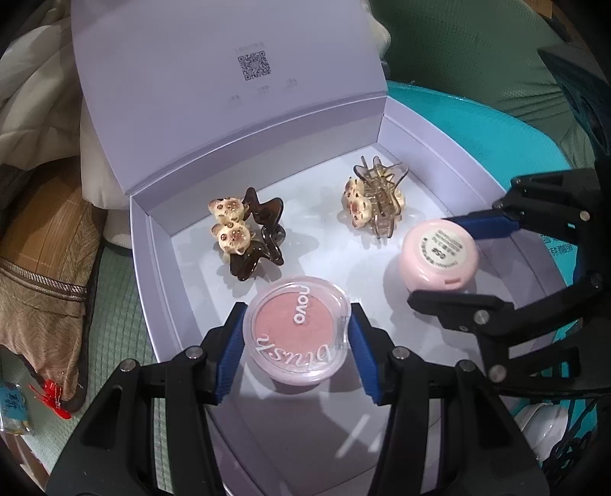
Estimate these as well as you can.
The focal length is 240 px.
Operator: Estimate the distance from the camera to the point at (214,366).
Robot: Approximately 2.7in.
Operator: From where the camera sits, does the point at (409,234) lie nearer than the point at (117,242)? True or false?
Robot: True.
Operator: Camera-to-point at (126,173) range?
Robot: Approximately 4.5in.
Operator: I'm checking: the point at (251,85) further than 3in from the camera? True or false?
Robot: True.
